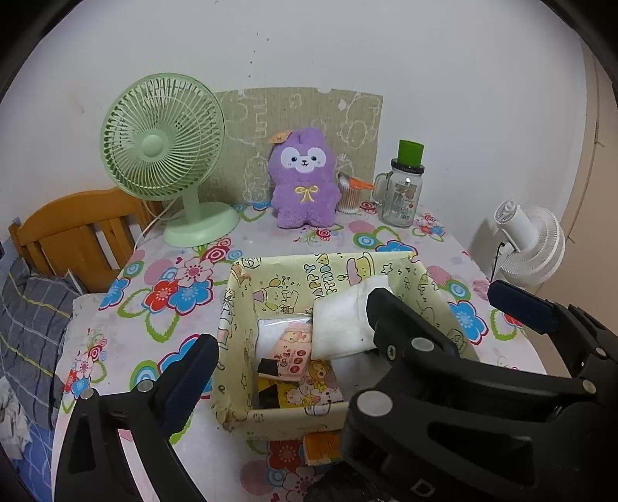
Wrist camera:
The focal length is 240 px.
Do you think the folded white cloth or the green desk fan is closer to the camera?
1. the green desk fan
2. the folded white cloth
Answer: 2.
is the purple plush toy over 30 cm wide
1. Yes
2. No
Answer: 2.
Camera distance of the yellow cartoon-print box?
1. 19 cm
2. 9 cm
Answer: 1.
Given the purple plush toy and the pink packet, return the one closer to the camera.
1. the purple plush toy
2. the pink packet
Answer: 2.
